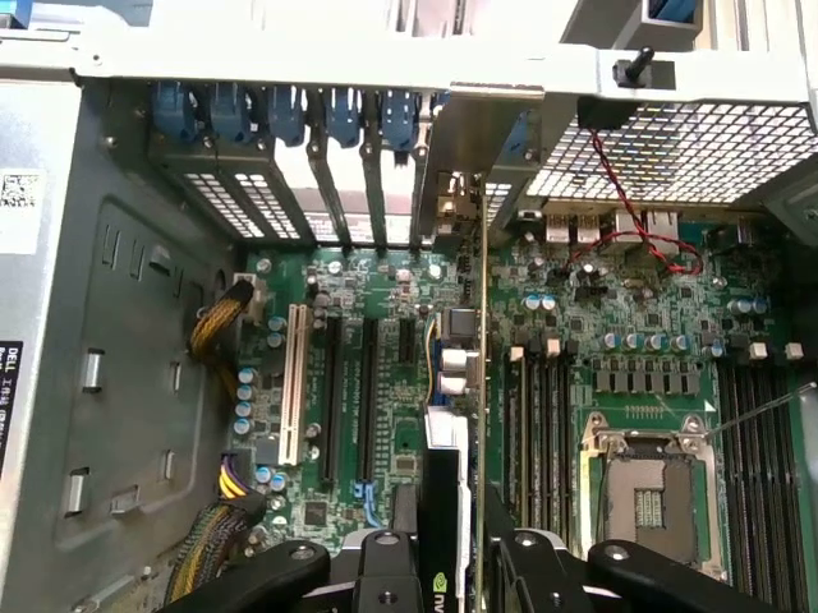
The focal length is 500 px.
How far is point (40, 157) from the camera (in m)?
0.148
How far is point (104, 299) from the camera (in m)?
0.168
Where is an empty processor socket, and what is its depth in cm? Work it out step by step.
Location: (647, 492)
Edge pixels: (603, 510), (693, 510)
Apparent size = 693 − 603 = 90 px
Real size ≈ 5.0 cm
Distance from the camera = focal length × real size ÷ apparent size = 500 × 5.0 ÷ 90 = 27.8 cm
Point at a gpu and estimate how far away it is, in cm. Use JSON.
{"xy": [442, 492], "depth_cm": 11.3}
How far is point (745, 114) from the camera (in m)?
0.184
